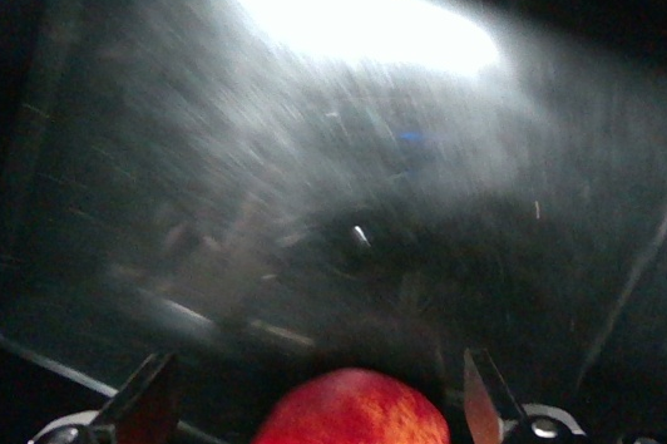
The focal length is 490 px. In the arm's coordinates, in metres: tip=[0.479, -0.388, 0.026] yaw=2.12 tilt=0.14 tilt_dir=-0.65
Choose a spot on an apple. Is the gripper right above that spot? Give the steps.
Apple: at (352, 419)
Going straight down, the gripper lands at: (339, 320)
Offset right in the image ~ 0.010 m
Offset up in the image ~ -0.019 m
Image right, in the arm's axes = (cos(yaw), sin(yaw)) = (cos(2.12), sin(2.12)) = (-0.522, 0.853)
Image up, in the arm's axes = (-sin(yaw), cos(yaw)) = (-0.853, -0.522)
Move = offset right * image right + offset up * image up = 0.010 * (-0.522, 0.853) + (-0.019) * (-0.853, -0.522) = (0.011, 0.018) m
Target = tip + move = (0.479, -0.388) + (0.011, 0.018) = (0.490, -0.370) m
Distance to move = sqrt(0.011**2 + 0.018**2) = 0.021 m
Lined up (within 0.02 m)? 0.021 >= 0.02, so no
